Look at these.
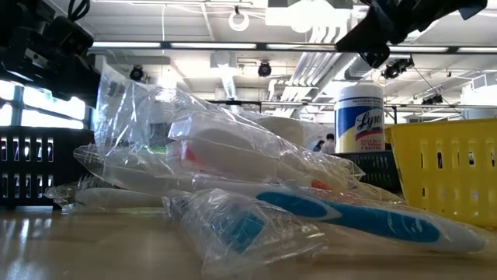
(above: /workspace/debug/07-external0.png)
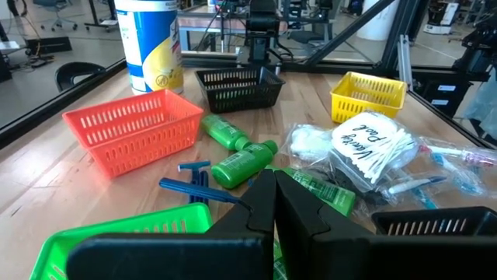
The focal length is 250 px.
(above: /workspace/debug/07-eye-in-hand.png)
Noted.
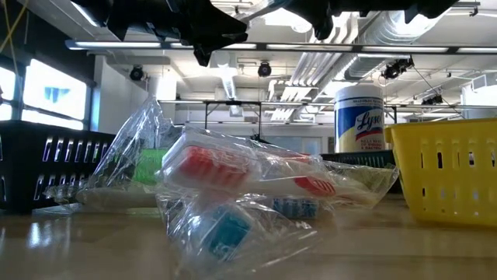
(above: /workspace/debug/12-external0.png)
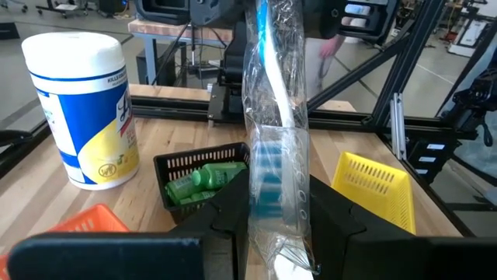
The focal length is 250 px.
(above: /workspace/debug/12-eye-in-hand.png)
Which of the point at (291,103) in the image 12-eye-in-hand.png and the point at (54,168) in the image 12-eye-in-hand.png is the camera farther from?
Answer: Farther: the point at (54,168) in the image 12-eye-in-hand.png
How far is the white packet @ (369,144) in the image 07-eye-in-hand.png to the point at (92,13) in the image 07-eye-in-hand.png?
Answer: 590.3 cm or so.
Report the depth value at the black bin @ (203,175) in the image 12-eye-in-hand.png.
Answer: It's roughly 37.5 cm from the lens.
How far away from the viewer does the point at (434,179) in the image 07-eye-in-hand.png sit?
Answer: Approximately 31.0 cm.
